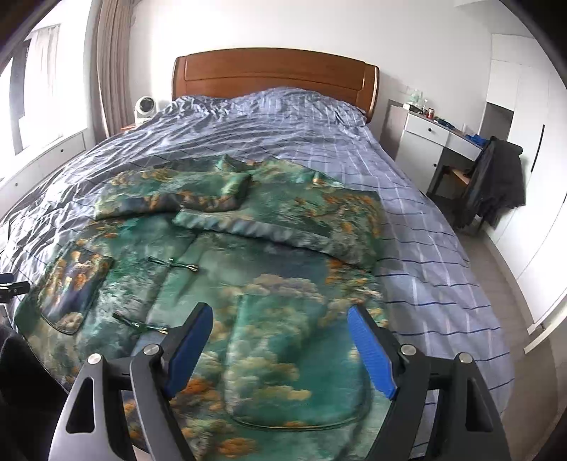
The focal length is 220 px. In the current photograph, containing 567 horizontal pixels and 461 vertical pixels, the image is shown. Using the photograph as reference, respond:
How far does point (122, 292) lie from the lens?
216 mm

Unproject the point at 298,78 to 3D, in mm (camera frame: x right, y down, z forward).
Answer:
(146, -1324, 1377)

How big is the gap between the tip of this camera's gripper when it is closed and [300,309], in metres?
0.104

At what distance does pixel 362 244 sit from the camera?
1.043 feet

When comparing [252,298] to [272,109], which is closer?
[252,298]

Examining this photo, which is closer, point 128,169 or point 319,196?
point 319,196

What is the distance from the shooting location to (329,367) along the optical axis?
0.591ft

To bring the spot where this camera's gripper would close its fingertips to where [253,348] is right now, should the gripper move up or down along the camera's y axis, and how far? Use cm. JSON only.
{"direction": "down", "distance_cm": 6.2}

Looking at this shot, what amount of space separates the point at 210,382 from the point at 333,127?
1346 mm

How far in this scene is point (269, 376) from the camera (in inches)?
6.67

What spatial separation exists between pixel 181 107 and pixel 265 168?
1.293 metres

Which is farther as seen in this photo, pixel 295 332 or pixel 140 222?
pixel 140 222

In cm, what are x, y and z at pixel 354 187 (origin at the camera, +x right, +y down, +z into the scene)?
(18.9, -14.4, 52.0)

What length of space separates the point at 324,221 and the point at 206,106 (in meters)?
1.484

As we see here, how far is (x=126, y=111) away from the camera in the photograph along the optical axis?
1580 millimetres

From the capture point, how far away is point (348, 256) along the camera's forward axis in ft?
1.001

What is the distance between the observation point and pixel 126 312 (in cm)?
19.8

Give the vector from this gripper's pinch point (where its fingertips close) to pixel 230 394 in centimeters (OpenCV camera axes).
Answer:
(-4.5, 9.5, 2.4)

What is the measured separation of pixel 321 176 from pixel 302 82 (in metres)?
1.467

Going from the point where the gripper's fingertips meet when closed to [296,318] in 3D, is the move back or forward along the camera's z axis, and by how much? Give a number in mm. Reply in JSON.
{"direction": "forward", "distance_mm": 87}

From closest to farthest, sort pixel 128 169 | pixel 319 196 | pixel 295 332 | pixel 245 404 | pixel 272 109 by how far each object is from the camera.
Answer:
pixel 245 404 < pixel 295 332 < pixel 319 196 < pixel 128 169 < pixel 272 109

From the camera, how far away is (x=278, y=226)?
31.6cm

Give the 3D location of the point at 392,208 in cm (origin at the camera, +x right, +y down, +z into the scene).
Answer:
(26.4, -8.3, 46.3)

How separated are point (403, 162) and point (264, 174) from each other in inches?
58.15

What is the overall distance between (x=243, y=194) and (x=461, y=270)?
1.502 ft

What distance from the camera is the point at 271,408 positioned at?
5.88 inches

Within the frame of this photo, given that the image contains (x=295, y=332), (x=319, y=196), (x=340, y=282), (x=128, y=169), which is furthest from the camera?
(x=128, y=169)
